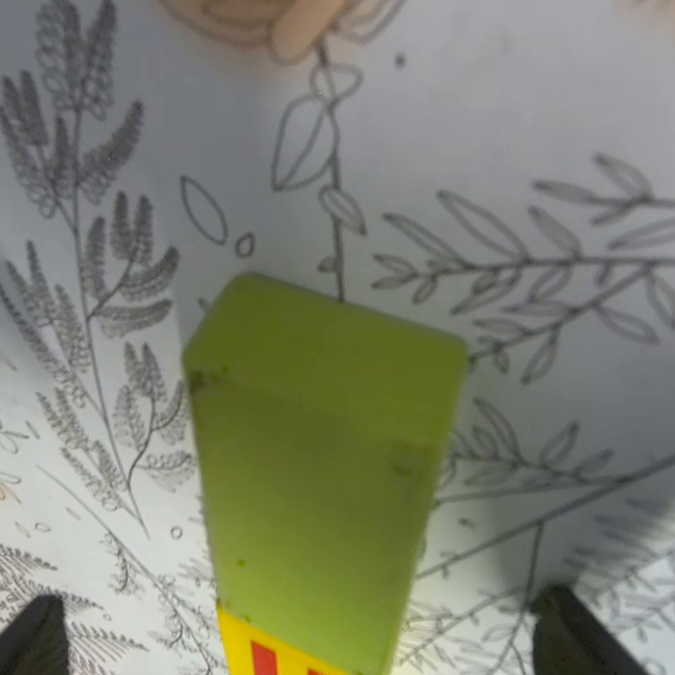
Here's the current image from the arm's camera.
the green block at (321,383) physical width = 29 millimeters
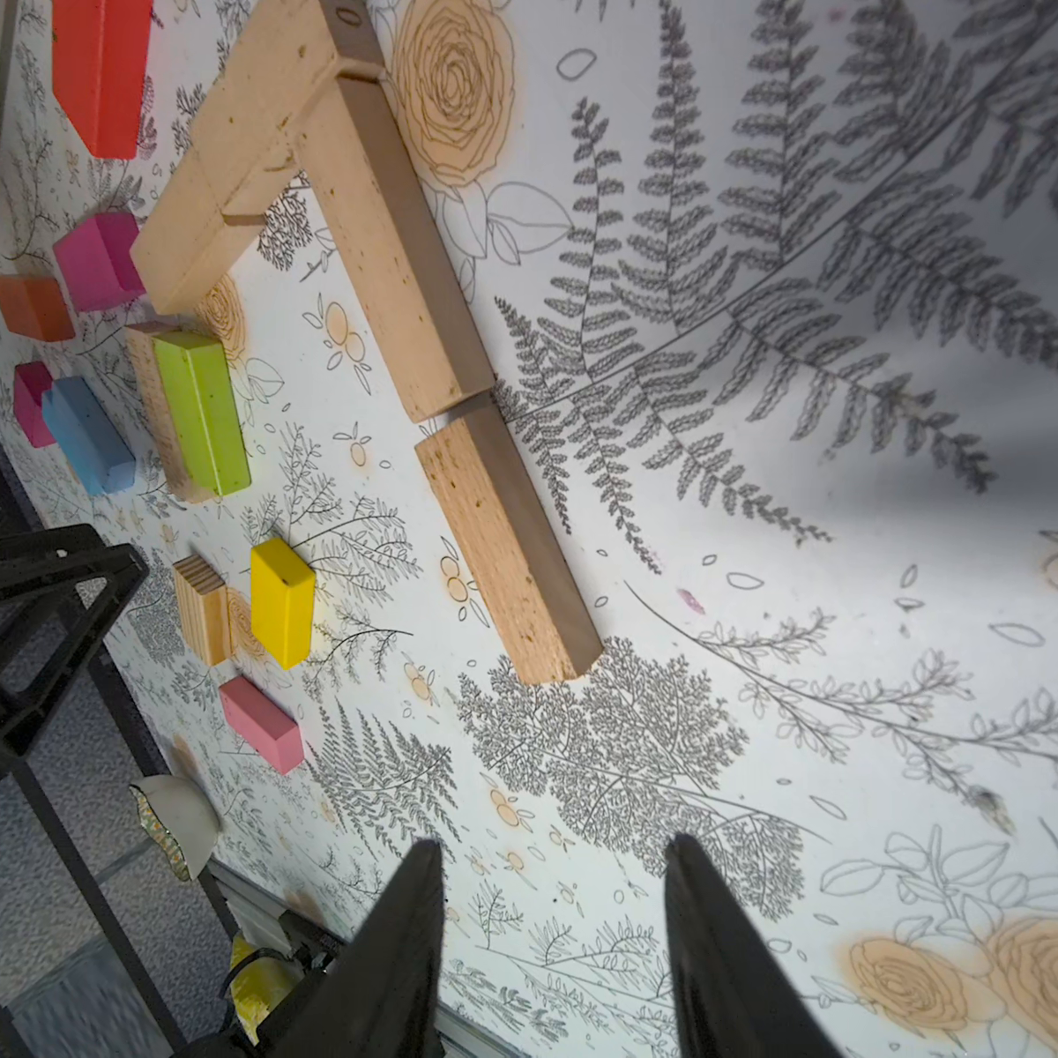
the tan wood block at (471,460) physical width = 27 millimeters
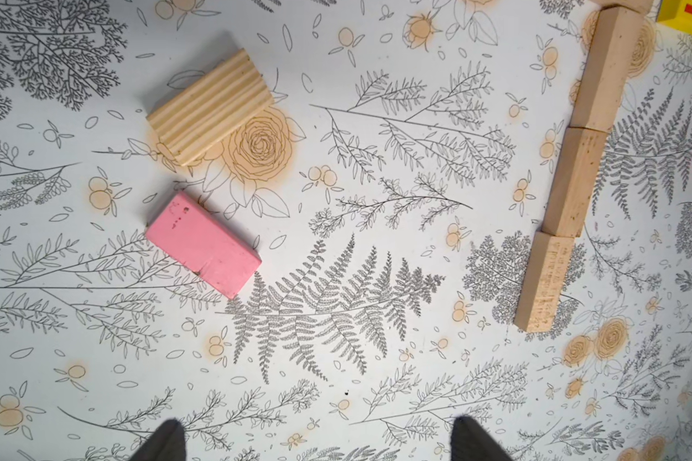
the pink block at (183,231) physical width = 30 millimeters
